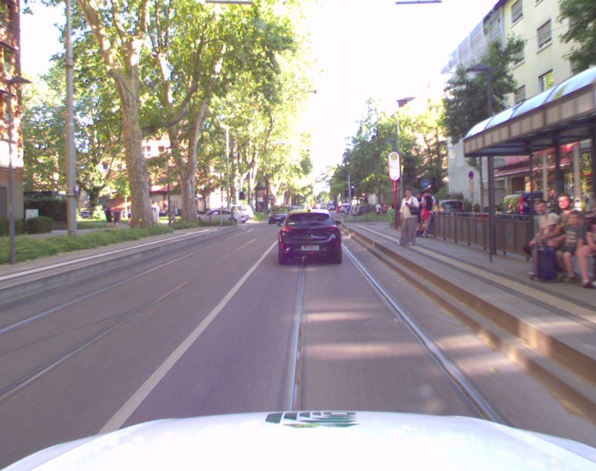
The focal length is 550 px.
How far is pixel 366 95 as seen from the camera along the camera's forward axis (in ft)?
200

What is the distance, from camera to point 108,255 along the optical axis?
49.7ft

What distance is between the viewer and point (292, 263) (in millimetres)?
14941

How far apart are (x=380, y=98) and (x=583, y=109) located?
56.1 metres

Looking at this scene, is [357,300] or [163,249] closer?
[357,300]

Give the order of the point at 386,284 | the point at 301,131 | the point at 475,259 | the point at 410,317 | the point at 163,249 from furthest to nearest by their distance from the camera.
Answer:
the point at 301,131
the point at 163,249
the point at 475,259
the point at 386,284
the point at 410,317

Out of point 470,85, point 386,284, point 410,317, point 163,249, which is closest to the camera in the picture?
point 410,317

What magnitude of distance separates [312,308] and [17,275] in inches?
245

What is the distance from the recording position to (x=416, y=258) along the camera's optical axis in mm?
12063

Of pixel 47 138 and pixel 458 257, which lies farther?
pixel 47 138

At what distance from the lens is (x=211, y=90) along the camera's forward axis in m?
31.2

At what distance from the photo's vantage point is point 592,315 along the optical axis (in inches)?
225

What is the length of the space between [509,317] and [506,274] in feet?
10.8

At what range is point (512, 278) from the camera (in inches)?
337

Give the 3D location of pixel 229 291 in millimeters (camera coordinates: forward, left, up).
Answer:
(10119, 1237, -974)

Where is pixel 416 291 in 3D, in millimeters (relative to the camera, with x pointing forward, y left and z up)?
(9512, -2046, -923)

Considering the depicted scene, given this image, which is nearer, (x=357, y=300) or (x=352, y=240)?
(x=357, y=300)

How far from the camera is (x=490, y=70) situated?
13004mm

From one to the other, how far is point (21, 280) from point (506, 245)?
33.6 feet

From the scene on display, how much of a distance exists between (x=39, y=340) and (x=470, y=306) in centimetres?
545

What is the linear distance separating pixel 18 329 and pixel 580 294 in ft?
24.3

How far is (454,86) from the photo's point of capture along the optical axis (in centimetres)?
3006

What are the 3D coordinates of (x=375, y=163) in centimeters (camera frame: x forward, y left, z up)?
(6364, -912, 838)
